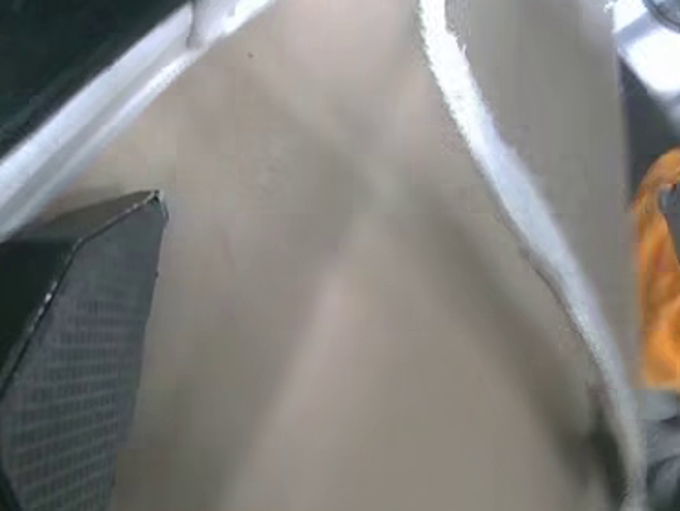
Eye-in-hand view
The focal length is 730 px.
**how much behind pixel (13,103) is pixel (250,261)
A rough figure will do.**
3 cm

**Pixel (388,460) is how far from pixel (162,386)? A rough figure will do.**
4 cm

**Q: distance between pixel (250,261) and pixel (13,103)? A rough figure will do.**
4 cm

**Say the depth of pixel (388,460). A rough figure will do.**
11 cm

**how far pixel (502,418) from pixel (355,333)
A rough figure will do.**
3 cm

**Out of pixel (355,333) and pixel (162,386), which is closer in?**
Pixel (162,386)

**Camera-to-pixel (204,4) range? A rough figure will do.**
11 cm

**Give me the depth of pixel (502,418). A rough figure will do.**
13 cm

